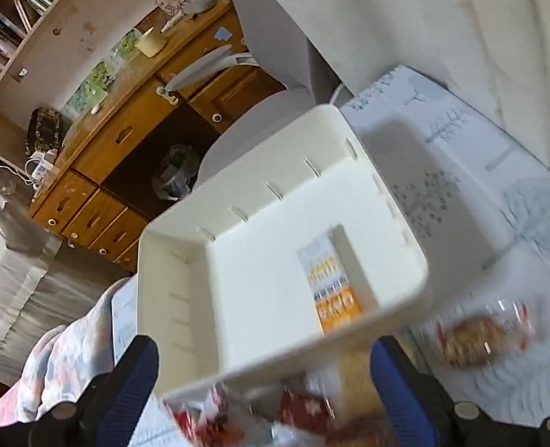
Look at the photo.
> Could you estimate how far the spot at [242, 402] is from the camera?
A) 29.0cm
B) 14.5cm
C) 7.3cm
A) 29.0cm
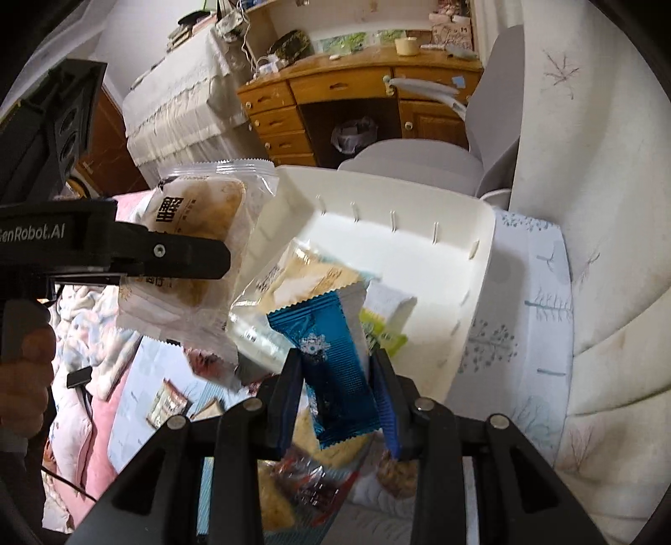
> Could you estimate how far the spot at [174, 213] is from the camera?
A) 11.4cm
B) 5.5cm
A) 11.4cm
